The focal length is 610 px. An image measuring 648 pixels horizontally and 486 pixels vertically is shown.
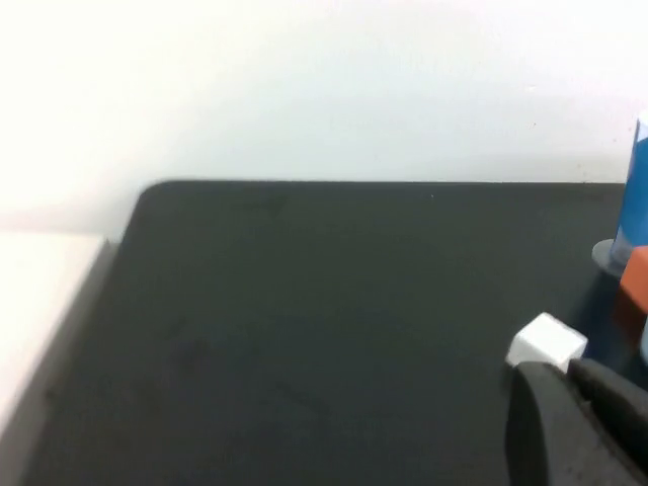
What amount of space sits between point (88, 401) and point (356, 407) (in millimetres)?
173

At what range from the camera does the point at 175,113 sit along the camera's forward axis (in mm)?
597

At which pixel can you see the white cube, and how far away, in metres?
(547,343), 0.420 metres

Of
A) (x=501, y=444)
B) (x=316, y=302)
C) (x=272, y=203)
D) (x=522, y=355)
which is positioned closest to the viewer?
(x=501, y=444)

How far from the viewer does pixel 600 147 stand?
0.646 metres

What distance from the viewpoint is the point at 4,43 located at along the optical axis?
548 mm

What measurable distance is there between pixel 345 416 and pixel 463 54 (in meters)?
0.358

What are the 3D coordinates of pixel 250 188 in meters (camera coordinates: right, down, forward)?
(-0.078, -0.062, 0.630)

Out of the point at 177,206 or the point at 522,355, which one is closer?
the point at 522,355

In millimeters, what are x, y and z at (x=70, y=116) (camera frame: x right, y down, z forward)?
(-244, -127, 593)

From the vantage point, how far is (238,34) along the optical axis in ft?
1.815

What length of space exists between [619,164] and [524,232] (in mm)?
164

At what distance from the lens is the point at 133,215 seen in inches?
22.95

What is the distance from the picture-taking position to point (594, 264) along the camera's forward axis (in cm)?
54.2

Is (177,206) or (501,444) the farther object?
(177,206)

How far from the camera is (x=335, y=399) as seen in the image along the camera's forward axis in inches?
16.09

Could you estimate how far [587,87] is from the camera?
60.3 cm

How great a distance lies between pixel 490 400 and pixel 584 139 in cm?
34.8
